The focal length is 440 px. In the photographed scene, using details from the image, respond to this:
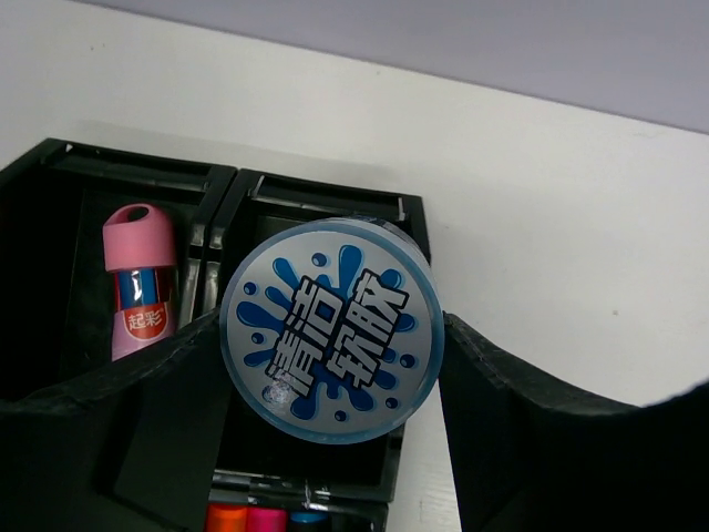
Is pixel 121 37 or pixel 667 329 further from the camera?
pixel 667 329

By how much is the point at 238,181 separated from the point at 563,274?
0.243 metres

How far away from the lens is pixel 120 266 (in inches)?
10.36

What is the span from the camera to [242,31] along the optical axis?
30.1cm

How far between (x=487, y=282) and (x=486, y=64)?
0.494 ft

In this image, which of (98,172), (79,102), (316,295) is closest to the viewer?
(316,295)

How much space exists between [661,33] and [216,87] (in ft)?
0.894

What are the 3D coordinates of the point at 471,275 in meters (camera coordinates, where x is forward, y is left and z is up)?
(0.321, -0.086, -0.004)

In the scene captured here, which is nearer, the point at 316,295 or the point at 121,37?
the point at 316,295

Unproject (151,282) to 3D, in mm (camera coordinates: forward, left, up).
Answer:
(268, 126, -7)

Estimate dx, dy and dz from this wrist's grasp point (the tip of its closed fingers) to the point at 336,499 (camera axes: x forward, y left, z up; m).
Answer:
(0.090, 0.004, -0.110)

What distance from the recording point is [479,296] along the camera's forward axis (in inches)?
12.68

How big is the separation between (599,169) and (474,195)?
99mm

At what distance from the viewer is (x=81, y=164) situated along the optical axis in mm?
264

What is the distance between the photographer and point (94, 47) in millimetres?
301

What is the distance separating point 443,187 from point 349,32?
122 mm

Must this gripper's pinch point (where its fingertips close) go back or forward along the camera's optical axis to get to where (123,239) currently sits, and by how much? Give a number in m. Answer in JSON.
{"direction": "forward", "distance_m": 0.114}

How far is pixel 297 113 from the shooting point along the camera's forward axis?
31.1 centimetres

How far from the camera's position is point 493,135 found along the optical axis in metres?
0.320

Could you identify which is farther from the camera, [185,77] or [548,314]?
[548,314]

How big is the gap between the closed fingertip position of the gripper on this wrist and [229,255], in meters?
0.118

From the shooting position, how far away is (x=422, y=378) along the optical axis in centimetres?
12.3

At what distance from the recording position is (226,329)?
13.0 centimetres

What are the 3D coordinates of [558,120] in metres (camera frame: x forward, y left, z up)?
(0.323, -0.153, 0.112)

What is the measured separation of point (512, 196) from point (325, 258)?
241 millimetres

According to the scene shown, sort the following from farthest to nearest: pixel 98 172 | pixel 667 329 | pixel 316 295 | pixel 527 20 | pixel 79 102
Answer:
pixel 667 329 → pixel 79 102 → pixel 98 172 → pixel 527 20 → pixel 316 295

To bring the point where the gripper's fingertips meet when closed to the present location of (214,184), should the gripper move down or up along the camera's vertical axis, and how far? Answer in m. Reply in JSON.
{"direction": "up", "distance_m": 0.068}
